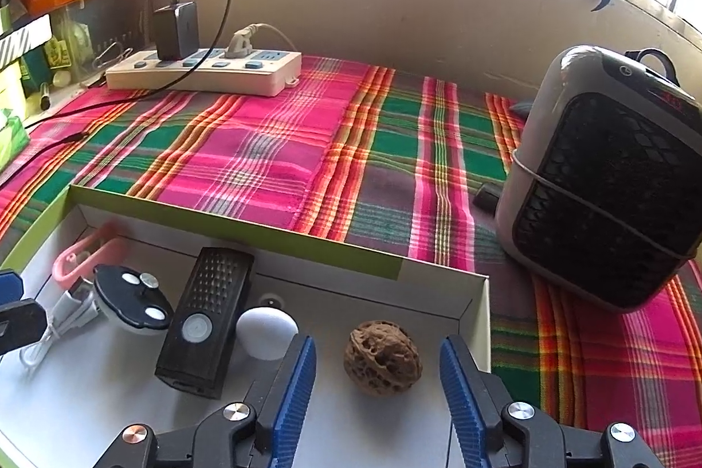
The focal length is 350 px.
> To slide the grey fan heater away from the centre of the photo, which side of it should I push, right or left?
left
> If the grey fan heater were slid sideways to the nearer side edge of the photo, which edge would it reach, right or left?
right
